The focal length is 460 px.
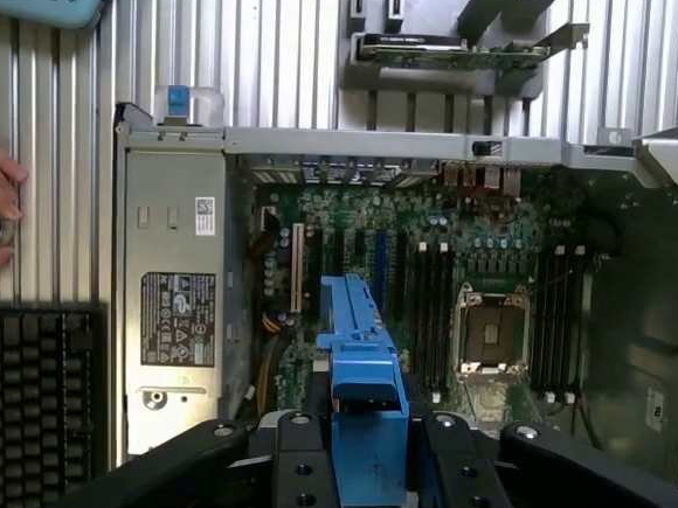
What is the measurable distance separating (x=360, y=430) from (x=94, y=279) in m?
0.44

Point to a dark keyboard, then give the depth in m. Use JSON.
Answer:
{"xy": [28, 411], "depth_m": 0.439}

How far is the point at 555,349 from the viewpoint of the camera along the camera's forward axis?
0.47 m

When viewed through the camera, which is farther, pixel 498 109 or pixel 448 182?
pixel 498 109

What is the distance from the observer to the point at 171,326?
307 millimetres

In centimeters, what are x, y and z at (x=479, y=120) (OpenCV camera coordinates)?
(14.4, -13.7, 47.7)

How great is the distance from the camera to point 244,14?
0.46 meters

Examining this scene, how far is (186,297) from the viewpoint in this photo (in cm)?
30.6

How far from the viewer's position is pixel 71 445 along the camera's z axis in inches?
17.38

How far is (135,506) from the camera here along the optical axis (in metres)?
0.08

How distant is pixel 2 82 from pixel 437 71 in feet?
1.45

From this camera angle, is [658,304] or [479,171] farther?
[479,171]

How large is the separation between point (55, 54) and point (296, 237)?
1.023 feet

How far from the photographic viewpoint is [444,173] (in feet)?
1.46

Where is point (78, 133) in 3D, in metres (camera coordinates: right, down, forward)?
(-0.267, -0.124, 0.461)

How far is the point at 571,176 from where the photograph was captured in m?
0.47

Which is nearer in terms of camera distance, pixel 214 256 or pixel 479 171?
pixel 214 256

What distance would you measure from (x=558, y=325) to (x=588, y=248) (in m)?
0.08
